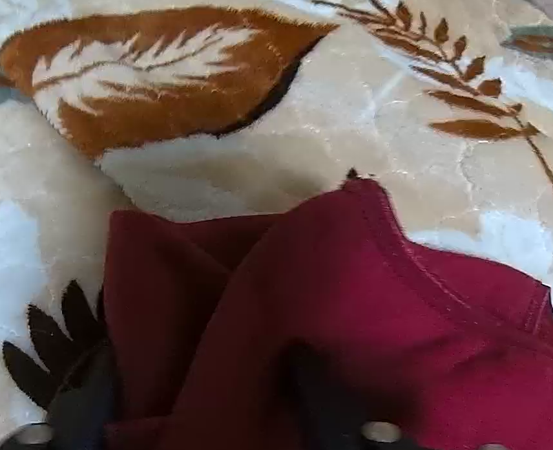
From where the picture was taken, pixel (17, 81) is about 15.8 cm away.
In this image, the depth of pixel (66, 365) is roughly 12.2 cm.
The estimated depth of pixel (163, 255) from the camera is 11.4 cm.
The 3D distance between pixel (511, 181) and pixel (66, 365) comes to 20.2 cm.
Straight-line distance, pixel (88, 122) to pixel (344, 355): 13.3 cm.
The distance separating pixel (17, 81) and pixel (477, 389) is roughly 23.8 cm.
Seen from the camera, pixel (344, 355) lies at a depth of 11.3 cm.
